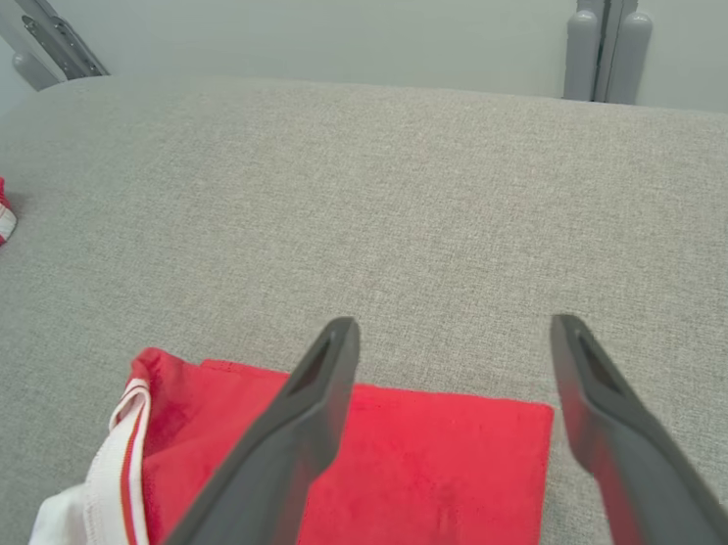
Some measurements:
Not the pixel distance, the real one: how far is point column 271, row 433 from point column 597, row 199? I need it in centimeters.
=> 29
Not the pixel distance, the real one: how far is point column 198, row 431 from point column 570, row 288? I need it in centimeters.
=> 22
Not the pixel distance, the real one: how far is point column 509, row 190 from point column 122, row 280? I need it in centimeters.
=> 28
